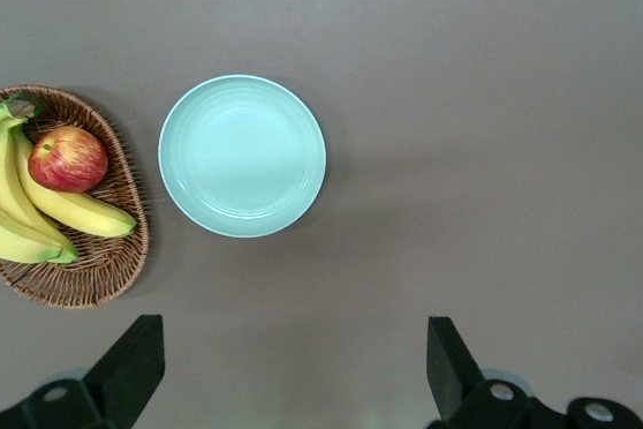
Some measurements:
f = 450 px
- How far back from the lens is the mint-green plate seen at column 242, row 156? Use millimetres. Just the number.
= 549
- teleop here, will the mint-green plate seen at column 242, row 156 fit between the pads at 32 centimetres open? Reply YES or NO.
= YES.
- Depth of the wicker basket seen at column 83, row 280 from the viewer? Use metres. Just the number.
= 0.567
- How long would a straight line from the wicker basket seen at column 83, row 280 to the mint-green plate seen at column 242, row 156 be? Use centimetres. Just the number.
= 26.2
